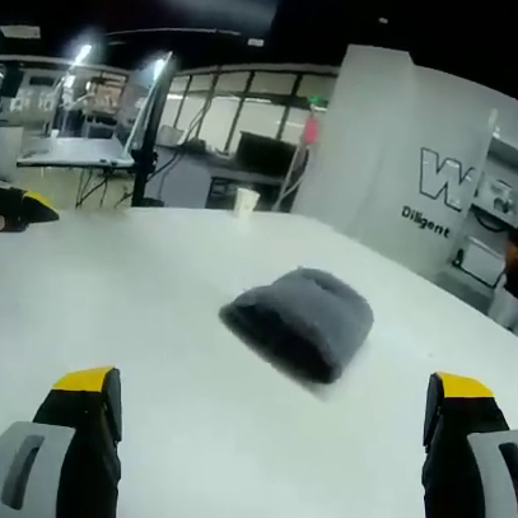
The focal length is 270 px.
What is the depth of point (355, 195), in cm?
261.7
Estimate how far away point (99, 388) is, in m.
0.075
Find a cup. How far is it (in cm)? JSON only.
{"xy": [247, 200], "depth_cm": 80.9}
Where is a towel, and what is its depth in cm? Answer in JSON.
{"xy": [302, 321], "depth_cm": 28.7}
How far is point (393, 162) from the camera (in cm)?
236.7
